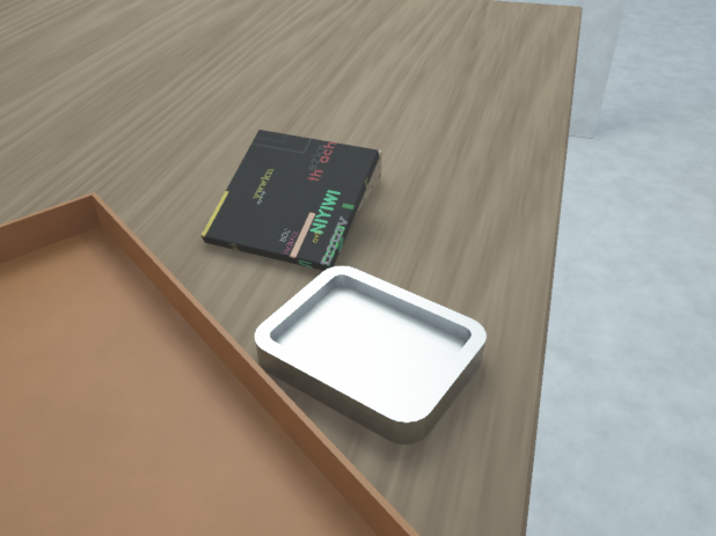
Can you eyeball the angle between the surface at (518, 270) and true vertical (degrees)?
90
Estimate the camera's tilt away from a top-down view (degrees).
52
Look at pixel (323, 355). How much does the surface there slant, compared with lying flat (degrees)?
0
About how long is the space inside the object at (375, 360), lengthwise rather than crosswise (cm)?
7.6
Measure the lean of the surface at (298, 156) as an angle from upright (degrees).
69
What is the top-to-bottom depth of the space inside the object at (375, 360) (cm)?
0.8
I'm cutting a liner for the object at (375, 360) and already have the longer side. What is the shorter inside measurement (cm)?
5.7
